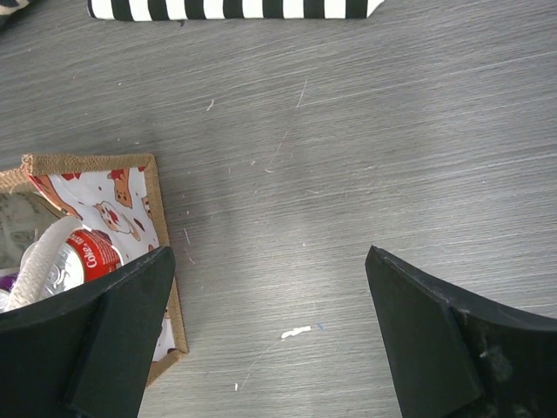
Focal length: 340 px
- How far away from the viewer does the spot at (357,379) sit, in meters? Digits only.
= 0.348
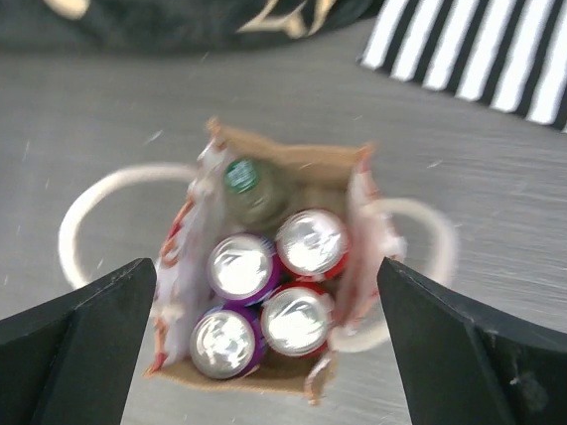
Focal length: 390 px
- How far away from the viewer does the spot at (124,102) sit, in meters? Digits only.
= 0.514
